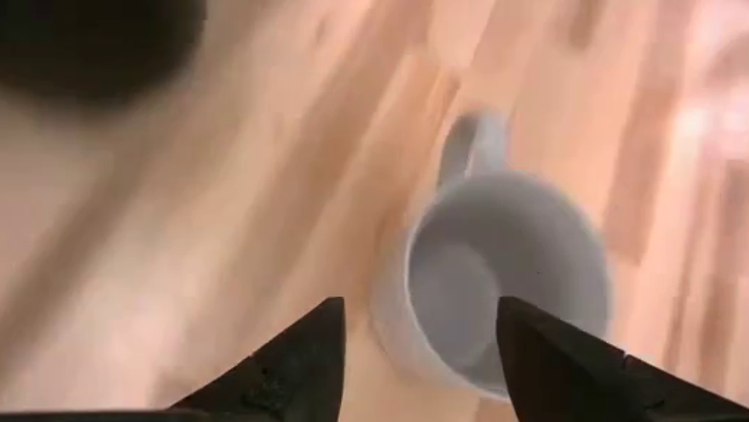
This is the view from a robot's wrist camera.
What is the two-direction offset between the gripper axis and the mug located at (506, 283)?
right 71 millimeters, then down 75 millimeters
